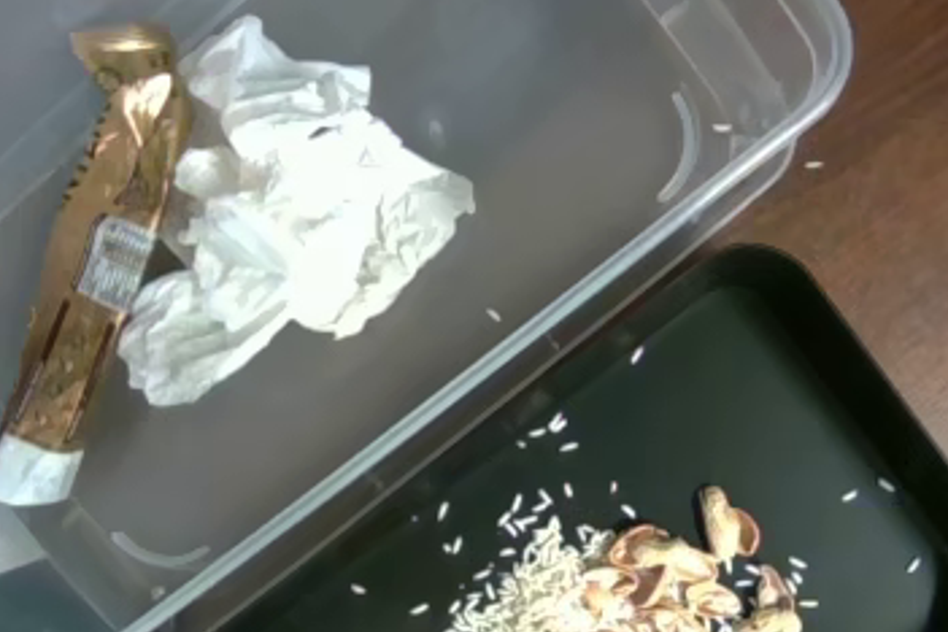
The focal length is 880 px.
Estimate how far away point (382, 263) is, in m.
0.313
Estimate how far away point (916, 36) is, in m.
0.307
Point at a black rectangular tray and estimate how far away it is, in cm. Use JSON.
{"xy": [725, 390], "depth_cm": 32.1}
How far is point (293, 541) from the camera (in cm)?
33.5
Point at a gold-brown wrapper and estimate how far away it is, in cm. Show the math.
Pixel: (117, 193)
Endpoints: (64, 451), (142, 26)
Size in pixels = √((142 - 64)² + (451 - 26)²) = 432 px
True size ≈ 14.9 cm
Distance = focal length × true size / size in pixels = 880 × 14.9 / 432 = 30.4 cm
